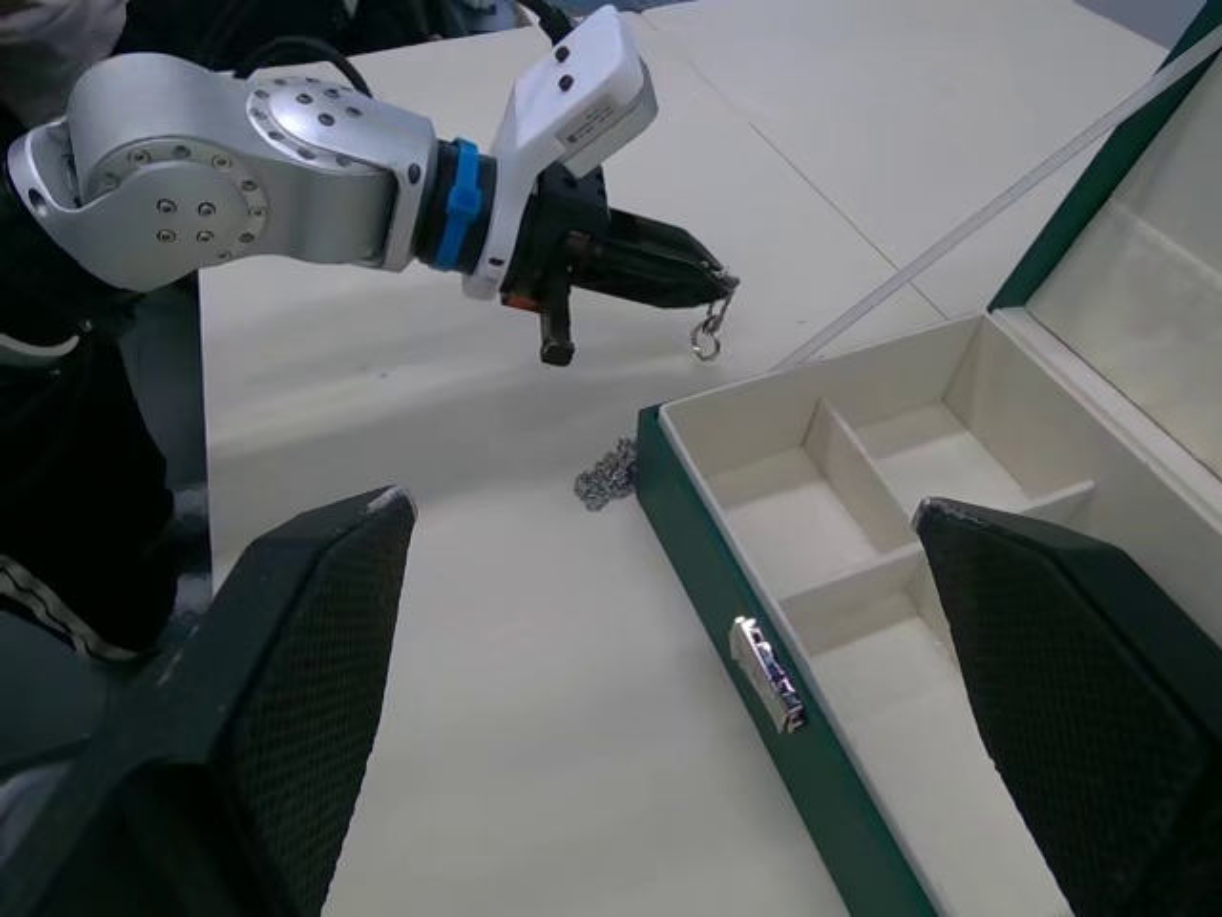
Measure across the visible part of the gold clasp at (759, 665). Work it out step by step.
Real span ≈ 3.6 cm
Endpoints: (735, 622), (796, 731)
Span in the image = sqrt((796 - 735)^2 + (731 - 622)^2) = 125 px
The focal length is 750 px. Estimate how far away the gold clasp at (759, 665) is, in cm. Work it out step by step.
Distance from the camera = focal length * real span / span in the image = 750 * 3.6 / 125 = 21.6 cm
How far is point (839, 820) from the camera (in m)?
0.221
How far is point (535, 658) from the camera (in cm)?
28.7
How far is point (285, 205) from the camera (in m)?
0.261
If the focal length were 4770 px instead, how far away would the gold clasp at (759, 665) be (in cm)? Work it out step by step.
Distance from the camera = focal length * real span / span in the image = 4770 * 3.6 / 125 = 137.4 cm
